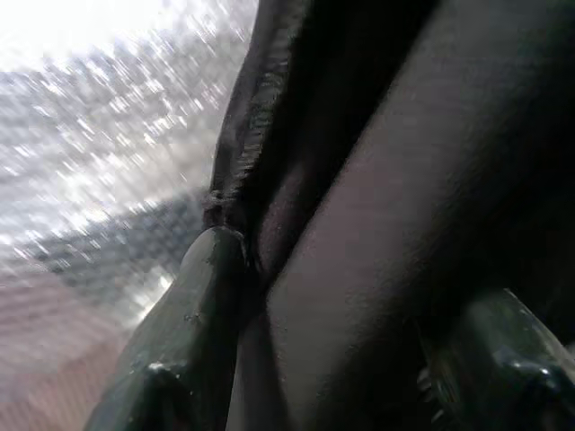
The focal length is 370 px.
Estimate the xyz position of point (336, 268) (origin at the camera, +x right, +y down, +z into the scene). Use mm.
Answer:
(9, 10, 70)

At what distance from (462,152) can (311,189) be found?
0.034 metres

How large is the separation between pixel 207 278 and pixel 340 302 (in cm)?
2.7

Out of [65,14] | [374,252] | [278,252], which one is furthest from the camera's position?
[65,14]

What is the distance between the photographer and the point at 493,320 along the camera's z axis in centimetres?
6.3

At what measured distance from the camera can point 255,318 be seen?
0.089 meters

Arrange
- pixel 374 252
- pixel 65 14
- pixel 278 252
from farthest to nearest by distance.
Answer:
pixel 65 14 > pixel 278 252 > pixel 374 252

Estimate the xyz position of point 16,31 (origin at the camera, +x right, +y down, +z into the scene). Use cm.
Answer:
(-10.1, -6.8, 13.5)

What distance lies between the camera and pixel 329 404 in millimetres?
74

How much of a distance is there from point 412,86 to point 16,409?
0.927 feet

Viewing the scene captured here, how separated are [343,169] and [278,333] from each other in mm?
39

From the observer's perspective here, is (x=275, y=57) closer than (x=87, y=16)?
Yes

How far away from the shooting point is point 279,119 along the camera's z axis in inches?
3.10

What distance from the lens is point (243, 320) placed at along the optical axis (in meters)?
0.090

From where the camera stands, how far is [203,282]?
7.2cm

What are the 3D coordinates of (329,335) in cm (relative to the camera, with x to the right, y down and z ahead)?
(0.8, 2.4, 7.2)

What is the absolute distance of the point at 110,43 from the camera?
14.6 cm

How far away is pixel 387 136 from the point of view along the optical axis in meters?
0.064

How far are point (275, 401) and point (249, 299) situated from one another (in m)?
0.024

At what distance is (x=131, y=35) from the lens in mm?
147

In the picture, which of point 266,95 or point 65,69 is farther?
point 65,69

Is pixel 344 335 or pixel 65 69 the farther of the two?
pixel 65 69

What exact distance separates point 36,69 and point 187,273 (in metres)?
0.124
